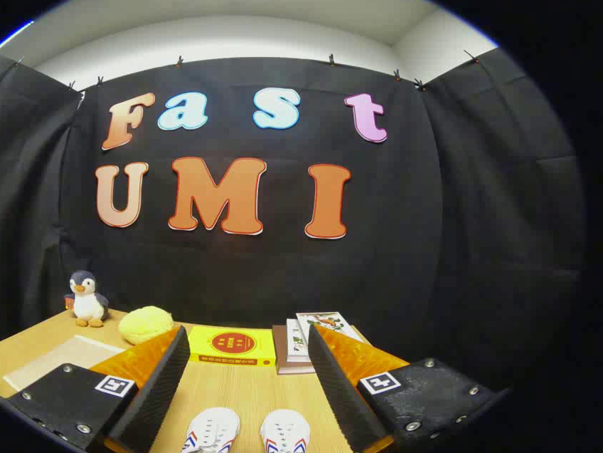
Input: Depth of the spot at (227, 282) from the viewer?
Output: 82.4 centimetres
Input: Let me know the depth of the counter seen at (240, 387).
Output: 40.7 centimetres
